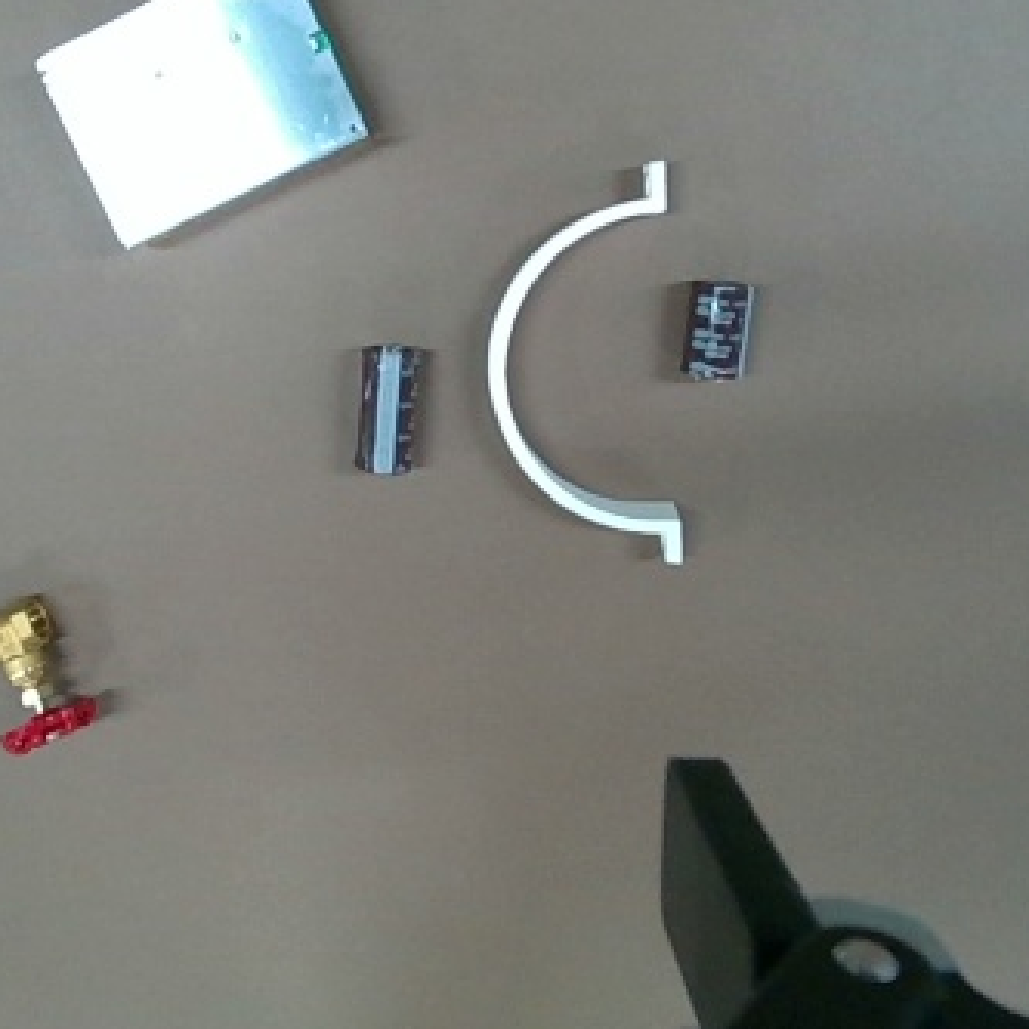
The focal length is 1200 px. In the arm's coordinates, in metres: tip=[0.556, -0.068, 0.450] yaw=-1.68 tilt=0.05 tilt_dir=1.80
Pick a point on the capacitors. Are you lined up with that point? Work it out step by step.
Capacitors: at (390, 409)
Going straight down, the gripper lands at: (405, 407)
Offset right in the picture: about -0.008 m
Offset up in the picture: about -0.001 m
Picture right, in the arm's axes = (cos(yaw), sin(yaw)) = (cos(-1.68), sin(-1.68)) = (-0.109, -0.994)
Picture up, in the arm's axes = (-sin(yaw), cos(yaw)) = (0.994, -0.109)
Move = offset right * picture right + offset up * picture up = -0.008 * (-0.109, -0.994) + (-0.001) * (0.994, -0.109) = (0.000, 0.008) m
Goal = tip + move = (0.556, -0.068) + (0.000, 0.008) = (0.556, -0.060) m
Length of the move = sqrt(0.000^2 + 0.008^2) = 0.008 m
Lined up (within 0.02 m)? 0.008 < 0.02, so yes
